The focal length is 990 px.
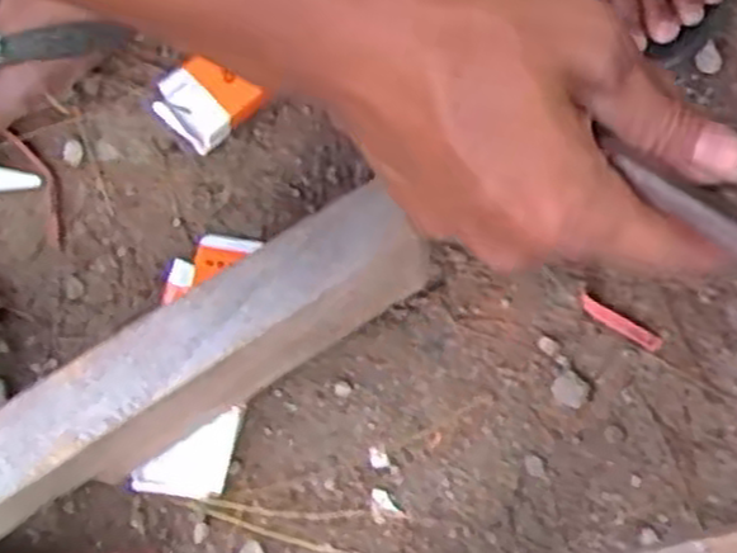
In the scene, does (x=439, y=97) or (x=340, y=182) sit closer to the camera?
(x=439, y=97)

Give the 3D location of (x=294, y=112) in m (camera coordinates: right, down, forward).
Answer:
(-0.041, -0.091, 0.547)

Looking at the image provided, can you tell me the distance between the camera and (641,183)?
28.4 centimetres

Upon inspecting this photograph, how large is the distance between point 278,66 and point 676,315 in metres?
0.331

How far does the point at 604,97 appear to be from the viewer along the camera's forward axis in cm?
28.4

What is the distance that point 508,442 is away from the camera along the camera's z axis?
509 mm

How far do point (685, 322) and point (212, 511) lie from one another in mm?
268

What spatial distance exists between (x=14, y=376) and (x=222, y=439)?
0.113 m

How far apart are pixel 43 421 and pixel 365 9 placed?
25.5cm

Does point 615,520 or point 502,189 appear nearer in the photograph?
point 502,189

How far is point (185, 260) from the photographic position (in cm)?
51.6

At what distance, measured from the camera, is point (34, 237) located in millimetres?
512

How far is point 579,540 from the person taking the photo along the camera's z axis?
0.500m

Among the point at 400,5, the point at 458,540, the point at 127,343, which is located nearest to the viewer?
the point at 400,5

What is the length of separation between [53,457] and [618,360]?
0.288m

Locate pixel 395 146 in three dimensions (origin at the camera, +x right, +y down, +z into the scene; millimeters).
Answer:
(8, -38, 287)

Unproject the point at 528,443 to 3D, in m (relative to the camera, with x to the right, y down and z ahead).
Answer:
(0.081, 0.085, 0.509)

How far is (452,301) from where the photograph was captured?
1.729ft

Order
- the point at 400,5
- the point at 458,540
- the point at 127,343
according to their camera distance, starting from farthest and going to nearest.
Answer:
the point at 458,540
the point at 127,343
the point at 400,5

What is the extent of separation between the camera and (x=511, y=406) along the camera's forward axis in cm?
51.5

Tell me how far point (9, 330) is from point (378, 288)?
189 mm

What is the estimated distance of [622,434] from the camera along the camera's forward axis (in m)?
0.515

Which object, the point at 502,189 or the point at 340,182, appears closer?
the point at 502,189
